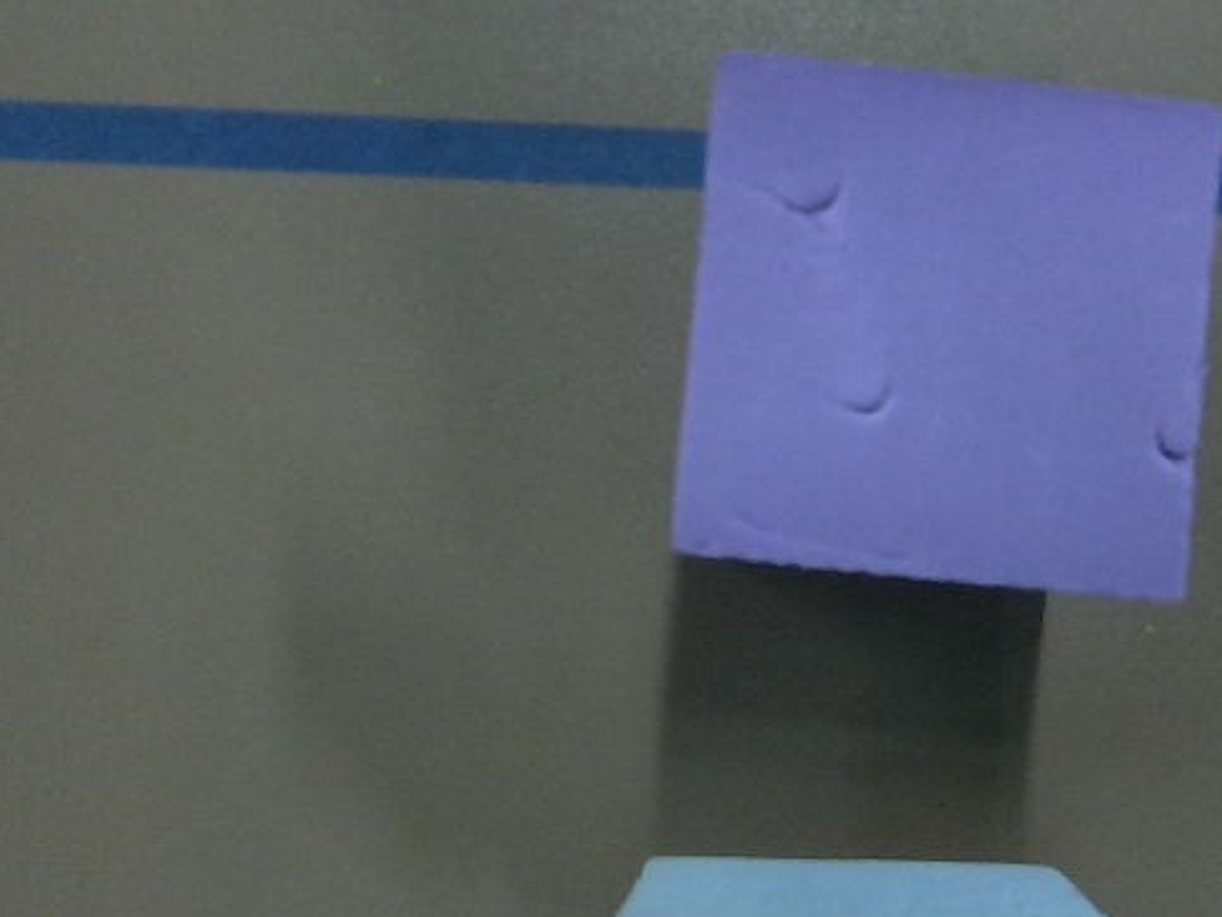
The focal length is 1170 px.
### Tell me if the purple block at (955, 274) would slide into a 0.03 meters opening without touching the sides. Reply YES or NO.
NO.

